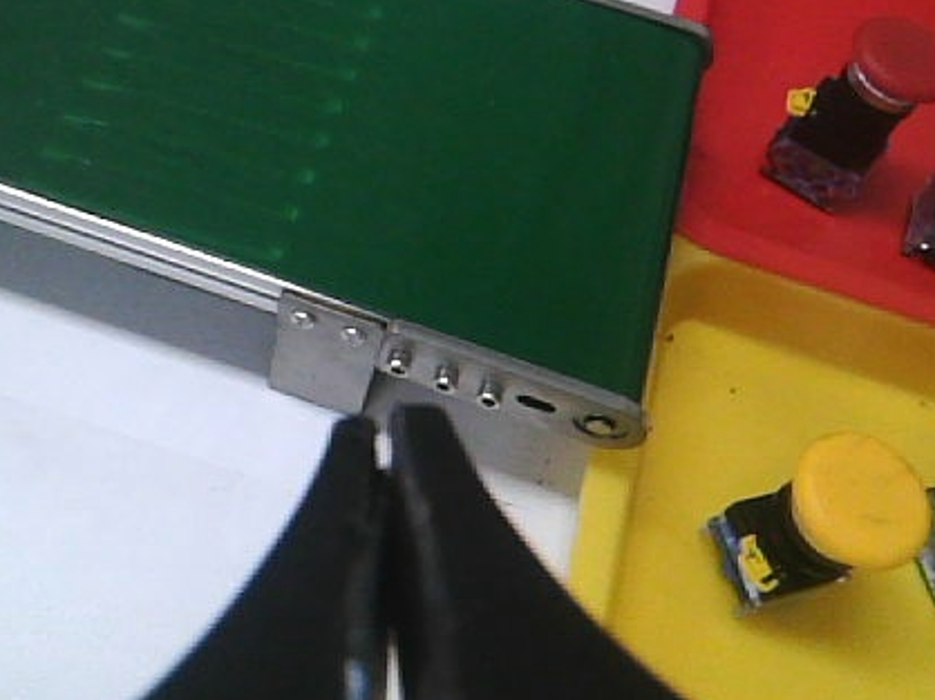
Prompt: How far is the red button at (902, 57) in front of your fingers, counting only the direction they point?
Response: about 28.6 centimetres

Prompt: how far ahead of the gripper tips is the yellow button at (857, 497) along its axis
Response: about 15.4 centimetres

Prompt: The yellow tray at (857, 669): nearer than 60 centimetres to the end effector's fingertips? Answer yes or no.
Response: yes

Prompt: Am I to the right of the red button at (902, 57), meaning I should slide left? Answer yes or no.
Response: no

Prompt: teleop check: sideways distance from claw to the yellow button at (857, 497)?
Response: 12.4 centimetres right

